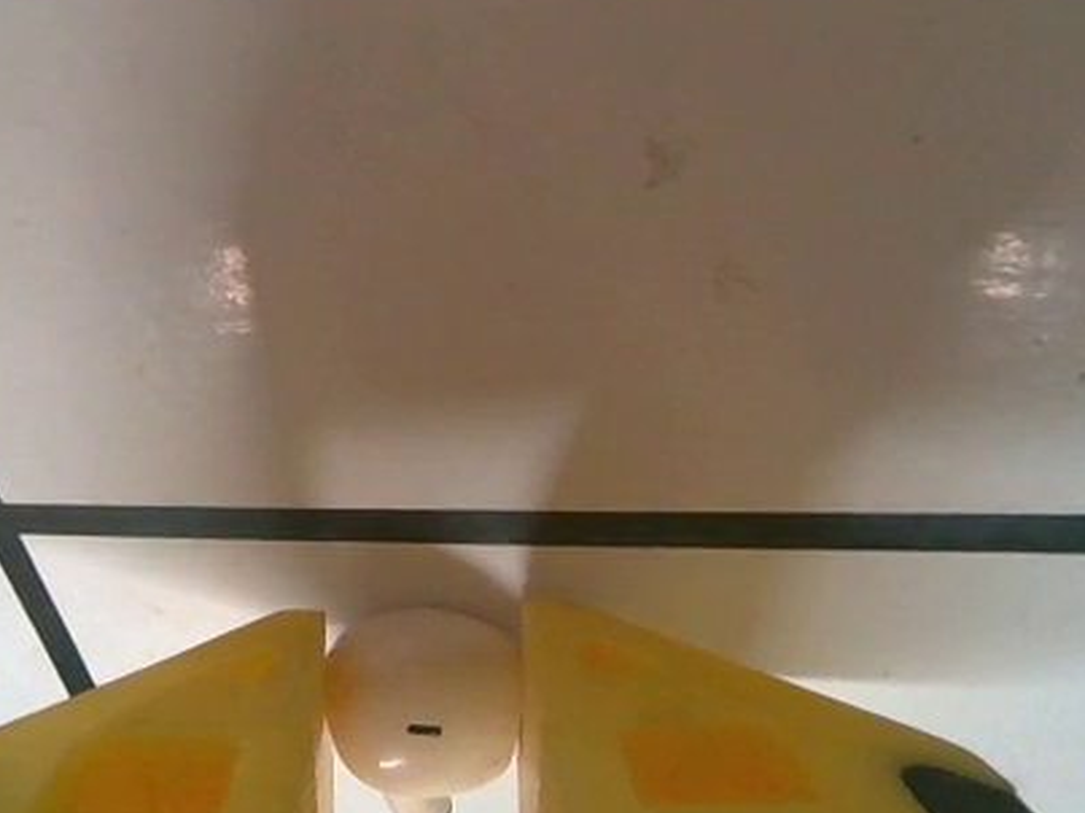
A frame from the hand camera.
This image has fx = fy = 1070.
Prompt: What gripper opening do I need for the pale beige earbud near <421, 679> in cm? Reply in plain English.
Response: Around 1.8 cm across.

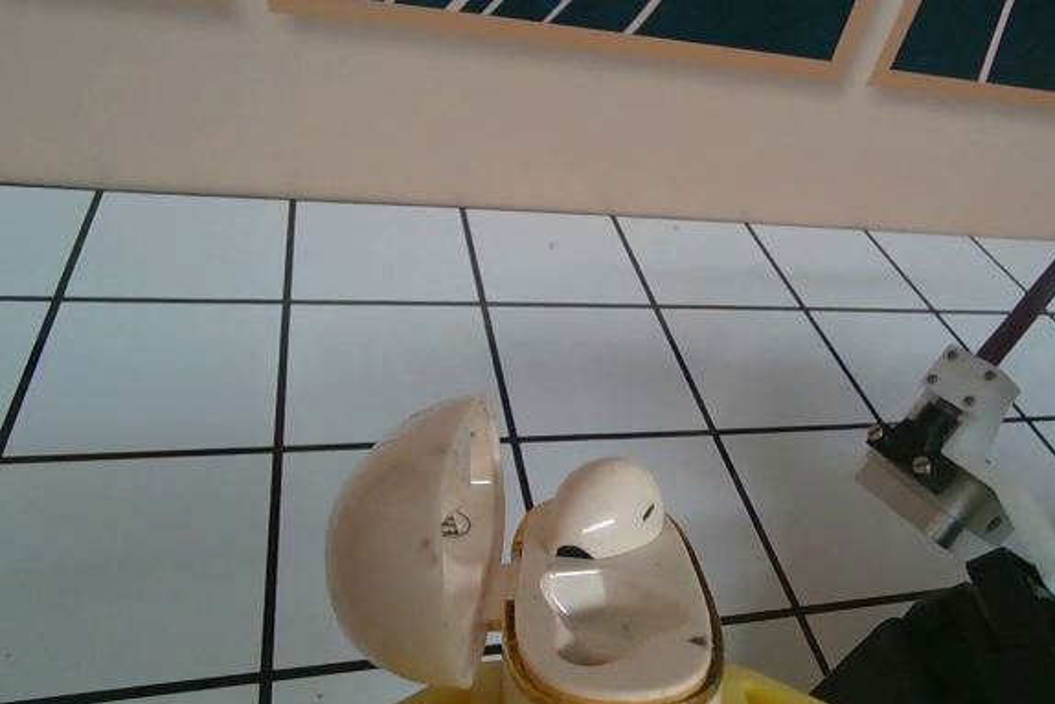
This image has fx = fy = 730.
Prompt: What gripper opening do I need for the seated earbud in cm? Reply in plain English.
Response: Around 1.5 cm across.

